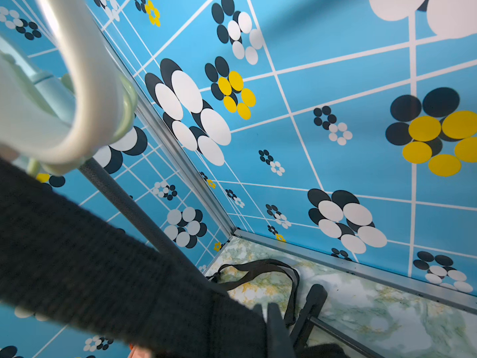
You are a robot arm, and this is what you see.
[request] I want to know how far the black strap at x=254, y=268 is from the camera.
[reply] 0.606 m.
